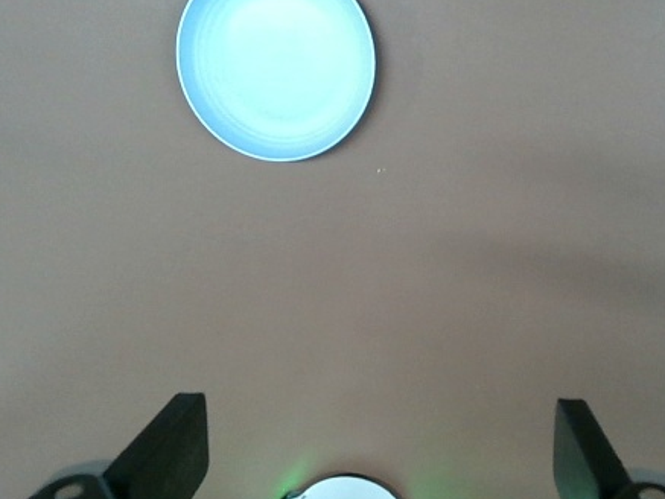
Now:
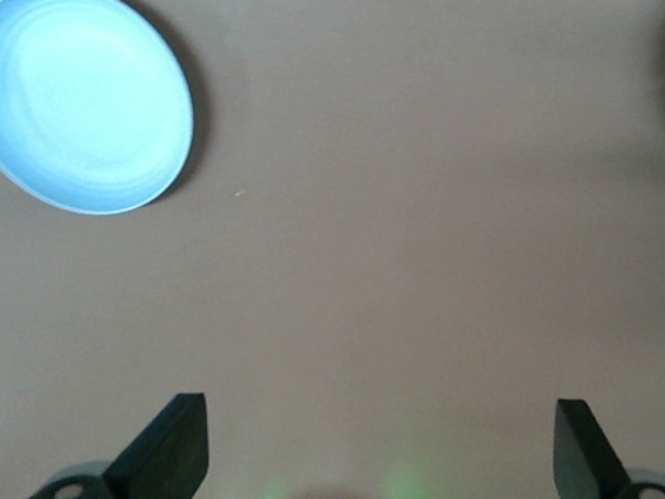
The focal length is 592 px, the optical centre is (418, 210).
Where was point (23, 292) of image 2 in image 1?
[150, 215]
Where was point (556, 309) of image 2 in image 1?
[619, 334]
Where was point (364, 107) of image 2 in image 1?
[510, 122]
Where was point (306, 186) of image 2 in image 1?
[440, 178]
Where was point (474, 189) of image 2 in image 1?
[580, 213]
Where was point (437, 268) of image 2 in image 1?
[529, 275]
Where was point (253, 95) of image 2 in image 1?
[420, 90]
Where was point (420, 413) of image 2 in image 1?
[474, 404]
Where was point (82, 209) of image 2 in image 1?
[244, 150]
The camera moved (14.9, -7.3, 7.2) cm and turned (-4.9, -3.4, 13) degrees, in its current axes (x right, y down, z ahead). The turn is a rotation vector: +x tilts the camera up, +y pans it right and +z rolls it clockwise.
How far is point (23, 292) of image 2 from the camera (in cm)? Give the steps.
Same point in image 1: (150, 215)
Lens distortion: small
Corrected for the turn = (150, 215) rotated by (4.9, 3.4, -13) degrees = (193, 220)
Disparity in x = 193 - 23 = 170 px
Pixels from centre = 193 - 418 = -225 px
Depth = (focal length * move right - pixels from centre * move ahead) / disparity = (592 * 14.9 - (-225) * 7.2) / 170 = (8820.8 - (-1620)) / 170 = 10440.8 / 170 = 61.4 cm
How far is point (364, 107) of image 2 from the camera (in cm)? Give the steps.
Same point in image 1: (510, 122)
Lens distortion: small
Corrected for the turn = (510, 122) rotated by (4.9, 3.4, -13) degrees = (519, 46)
Disparity in x = 519 - 364 = 155 px
Pixels from centre = 519 - 418 = 101 px
Depth = (focal length * move right - pixels from centre * move ahead) / disparity = (592 * 14.9 - 101 * 7.2) / 155 = (8820.8 - 727.2) / 155 = 8093.6 / 155 = 52.2 cm
